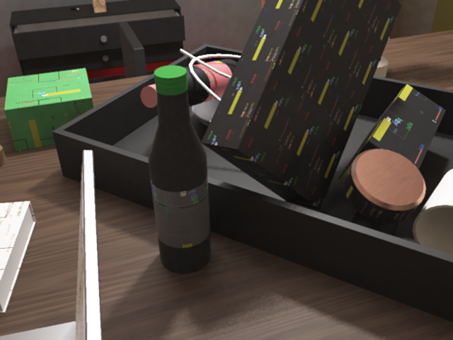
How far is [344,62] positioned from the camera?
0.610m

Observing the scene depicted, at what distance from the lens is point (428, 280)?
19.27 inches

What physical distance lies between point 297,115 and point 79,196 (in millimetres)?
326

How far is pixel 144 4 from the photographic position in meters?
2.346

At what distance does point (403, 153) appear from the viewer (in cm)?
61.5

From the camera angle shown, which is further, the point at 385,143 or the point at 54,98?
the point at 54,98

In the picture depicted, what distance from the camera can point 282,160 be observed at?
0.558m

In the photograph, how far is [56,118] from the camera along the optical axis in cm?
78.3

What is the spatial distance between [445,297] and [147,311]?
30.1 cm

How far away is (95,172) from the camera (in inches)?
26.90

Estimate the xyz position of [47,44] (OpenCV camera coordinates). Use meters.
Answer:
(-0.763, -0.531, 2.104)

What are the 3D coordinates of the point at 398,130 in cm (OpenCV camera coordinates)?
(22.4, -5.1, 64.5)

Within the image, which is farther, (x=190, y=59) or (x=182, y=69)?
(x=190, y=59)

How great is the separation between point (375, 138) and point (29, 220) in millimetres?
446

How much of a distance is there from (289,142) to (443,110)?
303 mm

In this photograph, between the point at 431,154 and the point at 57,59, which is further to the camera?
the point at 57,59

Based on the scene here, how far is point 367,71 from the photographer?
0.648m
